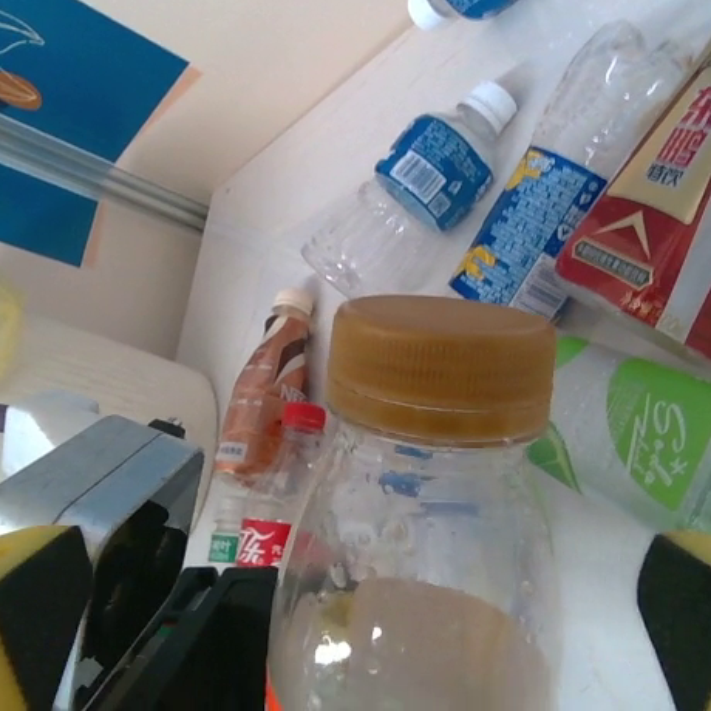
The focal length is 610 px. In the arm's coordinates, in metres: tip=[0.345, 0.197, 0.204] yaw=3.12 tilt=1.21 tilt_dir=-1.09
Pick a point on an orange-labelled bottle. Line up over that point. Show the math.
Orange-labelled bottle: pixel (427, 481)
Where the gripper would land: (461, 569)
Error right in the picture ≈ 0.002 m
Error up in the picture ≈ 0.013 m
Picture right, in the arm's axes = (cos(yaw), sin(yaw)) = (cos(3.12), sin(3.12)) = (-1.000, 0.022)
Picture up, in the arm's axes = (-sin(yaw), cos(yaw)) = (-0.022, -1.000)
Move = error right · picture right + error up · picture up = 0.002 · (-1.000, 0.022) + 0.013 · (-0.022, -1.000) = (-0.002, -0.013) m
Goal = tip + move = (0.345, 0.197) + (-0.002, -0.013) = (0.343, 0.184) m
Distance to move = √((-0.002)² + (-0.013)²) = 0.013 m
Lined up before moving (within 0.02 m)? 0.013 < 0.02, so yes
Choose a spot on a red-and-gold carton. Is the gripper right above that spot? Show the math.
Red-and-gold carton: pixel (682, 203)
Where the gripper would land: (461, 569)
Error right in the picture ≈ 0.019 m
Error up in the picture ≈ 0.125 m
Picture right, in the arm's axes = (cos(yaw), sin(yaw)) = (cos(3.12), sin(3.12)) = (-1.000, 0.022)
Picture up, in the arm's axes = (-sin(yaw), cos(yaw)) = (-0.022, -1.000)
Move = error right · picture right + error up · picture up = 0.019 · (-1.000, 0.022) + 0.125 · (-0.022, -1.000) = (-0.022, -0.125) m
Goal = tip + move = (0.345, 0.197) + (-0.022, -0.125) = (0.323, 0.072) m
Distance to move = √((-0.022)² + (-0.125)²) = 0.127 m
Lined up (within 0.02 m)? 0.127 ≥ 0.02, so no
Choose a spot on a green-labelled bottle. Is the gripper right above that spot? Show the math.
Green-labelled bottle: pixel (670, 435)
Where the gripper would land: (461, 569)
Error right in the picture ≈ -0.008 m (measured parallel to the ground, though from here the point appears right of the landing spot)
Error up in the picture ≈ 0.051 m
Picture right, in the arm's axes = (cos(yaw), sin(yaw)) = (cos(3.12), sin(3.12)) = (-1.000, 0.022)
Picture up, in the arm's axes = (-sin(yaw), cos(yaw)) = (-0.022, -1.000)
Move = error right · picture right + error up · picture up = -0.008 · (-1.000, 0.022) + 0.051 · (-0.022, -1.000) = (0.007, -0.051) m
Goal = tip + move = (0.345, 0.197) + (0.007, -0.051) = (0.352, 0.146) m
Distance to move = √(0.007² + (-0.051)²) = 0.051 m
Lined up (within 0.02 m)? 0.051 ≥ 0.02, so no
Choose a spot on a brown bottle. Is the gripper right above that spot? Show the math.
Brown bottle: pixel (269, 388)
Where the gripper would land: (461, 569)
Error right in the picture ≈ -0.294 m
Error up in the picture ≈ 0.167 m
Picture right, in the arm's axes = (cos(yaw), sin(yaw)) = (cos(3.12), sin(3.12)) = (-1.000, 0.022)
Picture up, in the arm's axes = (-sin(yaw), cos(yaw)) = (-0.022, -1.000)
Move = error right · picture right + error up · picture up = -0.294 · (-1.000, 0.022) + 0.167 · (-0.022, -1.000) = (0.290, -0.173) m
Goal = tip + move = (0.345, 0.197) + (0.290, -0.173) = (0.635, 0.024) m
Distance to move = √(0.290² + (-0.173)²) = 0.338 m
Lined up (within 0.02 m)? 0.338 ≥ 0.02, so no
